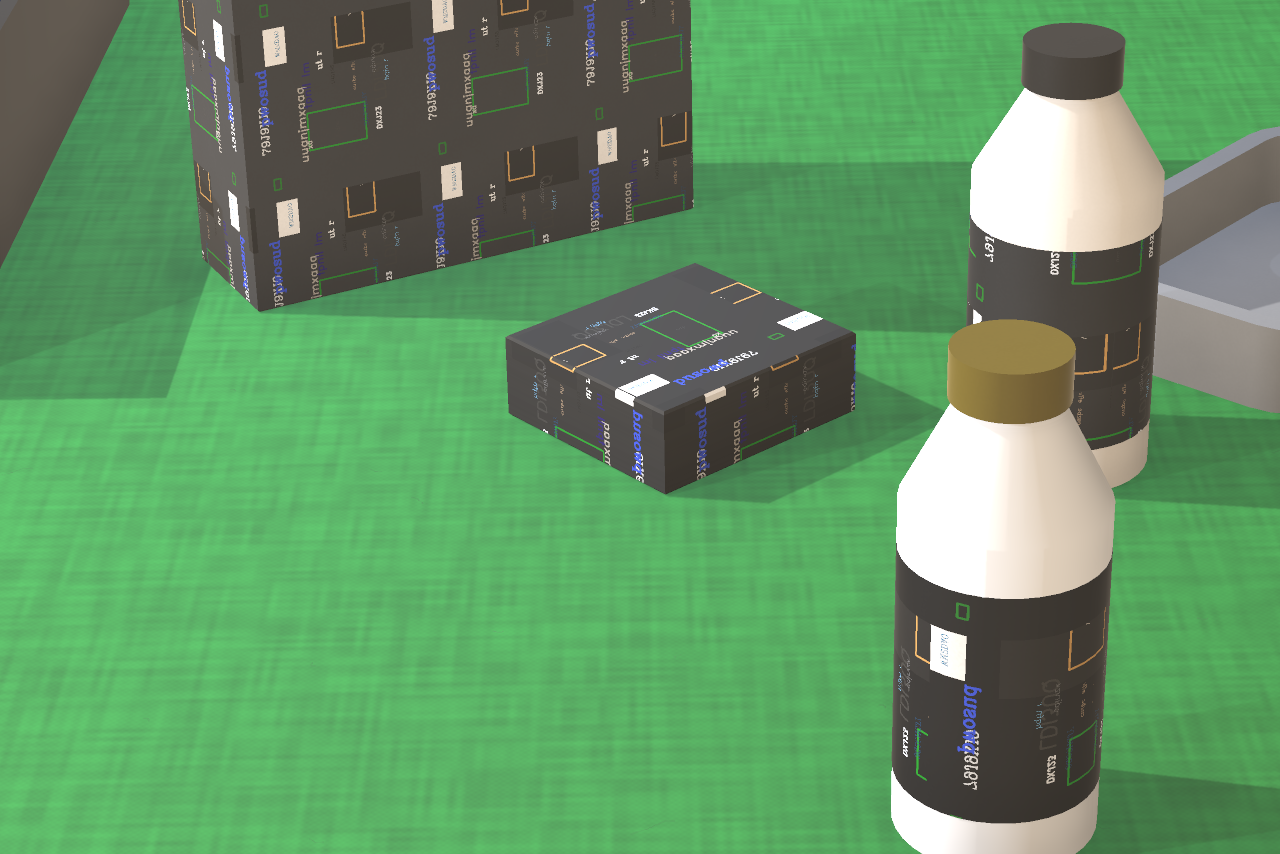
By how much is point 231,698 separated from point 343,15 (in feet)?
0.945

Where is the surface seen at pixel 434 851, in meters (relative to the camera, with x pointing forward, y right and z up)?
(0.772, -0.052, -0.108)

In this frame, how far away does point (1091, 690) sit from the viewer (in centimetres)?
74.6

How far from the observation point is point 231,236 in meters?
1.067

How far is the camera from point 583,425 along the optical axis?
958 millimetres

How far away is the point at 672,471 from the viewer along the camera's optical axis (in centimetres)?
93.5

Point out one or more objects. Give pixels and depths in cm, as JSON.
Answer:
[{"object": "box", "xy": [680, 376], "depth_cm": 94.5}]

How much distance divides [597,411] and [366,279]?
16.0 centimetres

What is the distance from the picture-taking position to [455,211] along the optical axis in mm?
1084

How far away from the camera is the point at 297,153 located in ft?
3.423

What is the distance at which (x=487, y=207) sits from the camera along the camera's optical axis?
1.090 metres

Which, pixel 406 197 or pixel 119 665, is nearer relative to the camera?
pixel 119 665

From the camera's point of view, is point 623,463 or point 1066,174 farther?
point 623,463

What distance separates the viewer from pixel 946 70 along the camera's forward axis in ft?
4.127

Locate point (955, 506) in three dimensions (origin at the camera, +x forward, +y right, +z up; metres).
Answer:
(0.721, 0.075, -0.019)

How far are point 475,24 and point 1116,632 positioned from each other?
0.339 metres

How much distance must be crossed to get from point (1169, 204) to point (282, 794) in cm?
42.5
